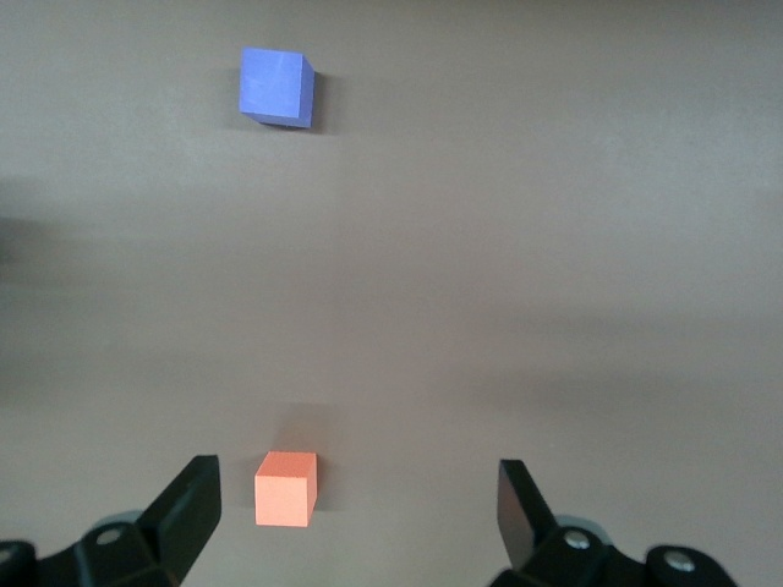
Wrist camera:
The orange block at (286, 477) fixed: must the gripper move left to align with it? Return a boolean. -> true
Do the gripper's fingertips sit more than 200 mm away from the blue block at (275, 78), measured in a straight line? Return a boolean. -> true
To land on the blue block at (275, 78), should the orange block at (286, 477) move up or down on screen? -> up
